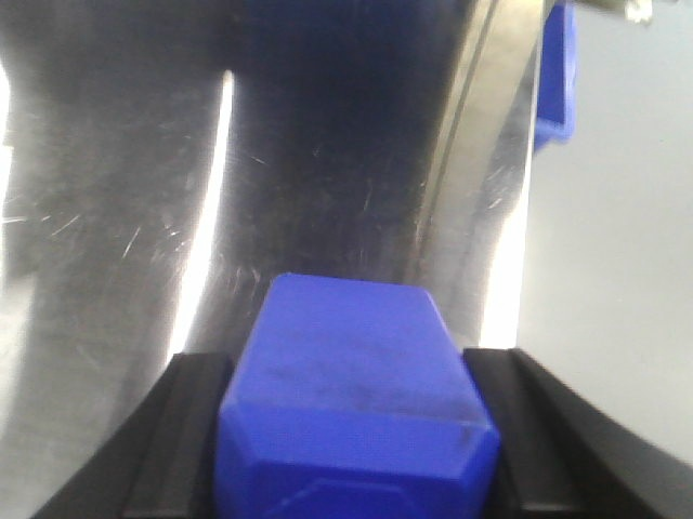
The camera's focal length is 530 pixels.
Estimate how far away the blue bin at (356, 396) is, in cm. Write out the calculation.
Real span: about 3.9 cm
Edge pixels: (225, 396), (478, 396)
Span in pixels = 478 - 225 = 253 px
Distance from the camera = focal length * real span / span in pixels = 530 * 3.9 / 253 = 8.2 cm
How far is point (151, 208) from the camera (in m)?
0.321
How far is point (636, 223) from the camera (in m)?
1.121
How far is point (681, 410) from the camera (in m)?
1.033
